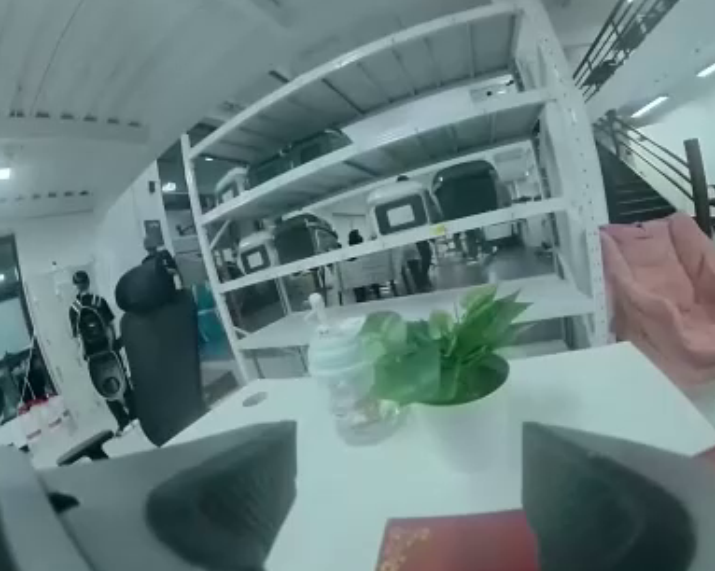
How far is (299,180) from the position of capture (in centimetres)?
132.7

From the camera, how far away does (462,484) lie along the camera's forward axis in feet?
0.734

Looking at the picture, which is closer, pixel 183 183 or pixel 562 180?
pixel 562 180

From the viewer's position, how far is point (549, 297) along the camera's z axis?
107.8 cm

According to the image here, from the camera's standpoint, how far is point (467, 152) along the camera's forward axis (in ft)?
4.692

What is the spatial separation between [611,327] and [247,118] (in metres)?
2.121

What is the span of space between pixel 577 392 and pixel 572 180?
1303 millimetres

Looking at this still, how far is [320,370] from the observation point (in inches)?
12.61

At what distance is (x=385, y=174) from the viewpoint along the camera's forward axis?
5.418 ft

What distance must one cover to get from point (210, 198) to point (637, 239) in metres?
6.584

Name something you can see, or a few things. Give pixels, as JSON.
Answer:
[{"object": "plant", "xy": [445, 349]}]

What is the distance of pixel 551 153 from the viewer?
1126mm

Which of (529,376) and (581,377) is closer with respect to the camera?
(581,377)

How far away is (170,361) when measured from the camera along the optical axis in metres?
0.817

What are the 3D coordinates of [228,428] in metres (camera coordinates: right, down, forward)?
(-0.238, 0.254, 0.463)

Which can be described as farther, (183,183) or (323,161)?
(183,183)

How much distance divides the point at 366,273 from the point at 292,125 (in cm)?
159.9

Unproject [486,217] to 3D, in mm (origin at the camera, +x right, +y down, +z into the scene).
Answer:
(477, -260, 960)
